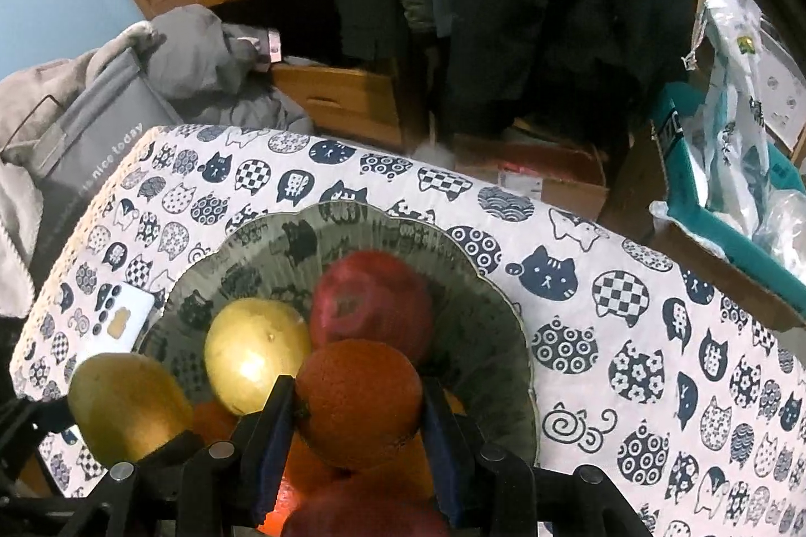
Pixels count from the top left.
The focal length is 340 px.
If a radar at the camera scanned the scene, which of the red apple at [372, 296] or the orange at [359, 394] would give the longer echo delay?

The red apple

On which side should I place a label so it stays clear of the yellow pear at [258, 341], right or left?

Right

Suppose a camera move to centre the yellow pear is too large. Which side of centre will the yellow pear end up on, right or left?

Right

